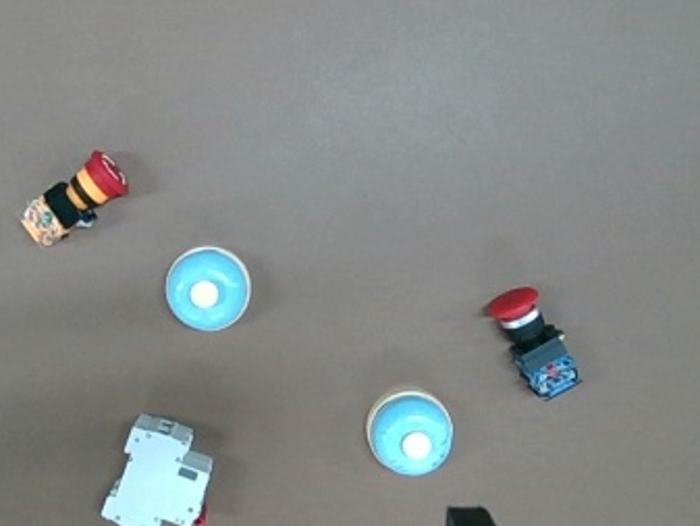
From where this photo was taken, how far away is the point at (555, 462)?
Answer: 64.7 centimetres
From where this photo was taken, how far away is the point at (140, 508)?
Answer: 58.8 centimetres
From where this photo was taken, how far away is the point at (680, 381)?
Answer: 64.7 centimetres
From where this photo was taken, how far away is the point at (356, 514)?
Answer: 63.9 centimetres
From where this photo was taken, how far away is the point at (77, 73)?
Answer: 58.3 centimetres
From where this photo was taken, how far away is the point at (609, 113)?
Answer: 62.0 centimetres
